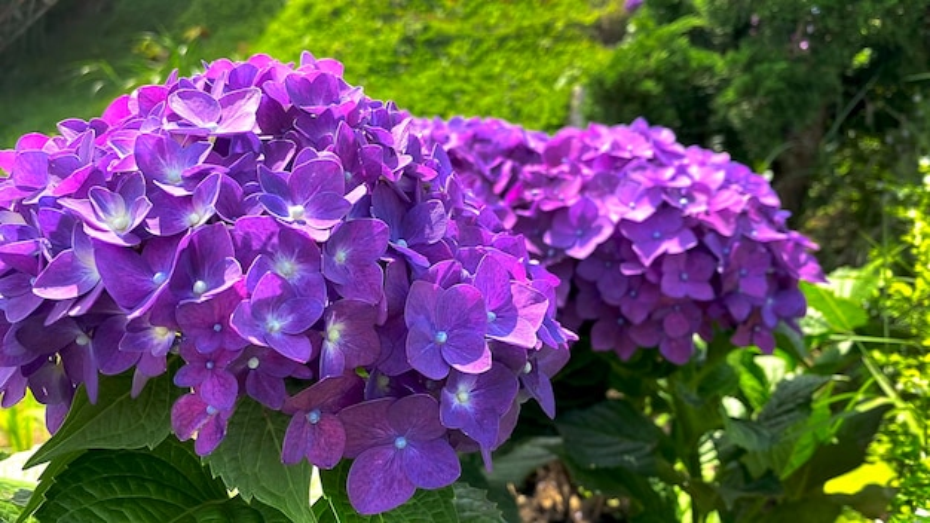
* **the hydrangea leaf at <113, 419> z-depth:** 50.8 centimetres
